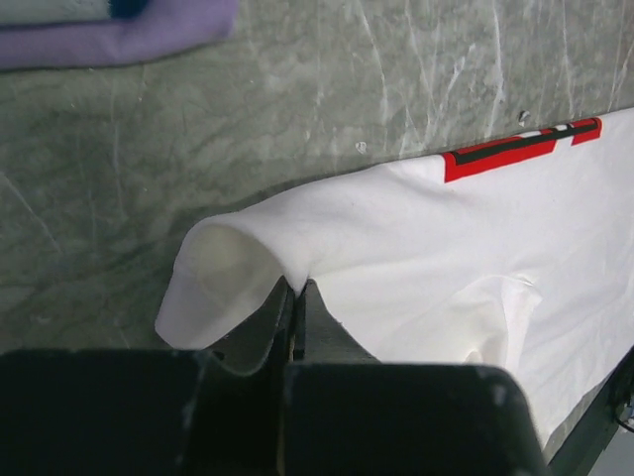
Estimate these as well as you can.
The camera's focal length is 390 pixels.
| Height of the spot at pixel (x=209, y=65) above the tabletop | 0mm |
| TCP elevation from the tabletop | 38mm |
